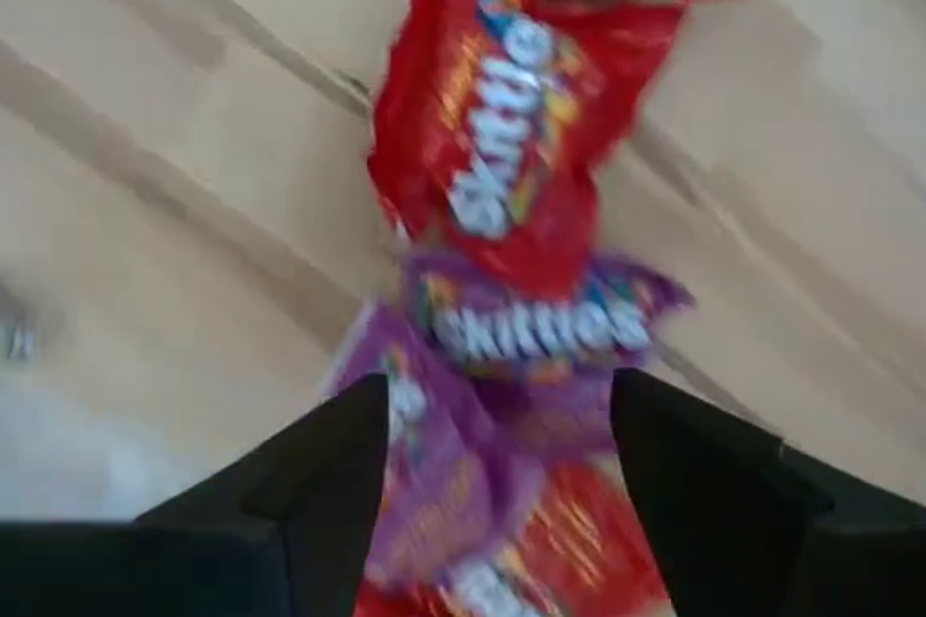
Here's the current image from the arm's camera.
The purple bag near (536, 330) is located 41 mm from the end effector's fingertips.
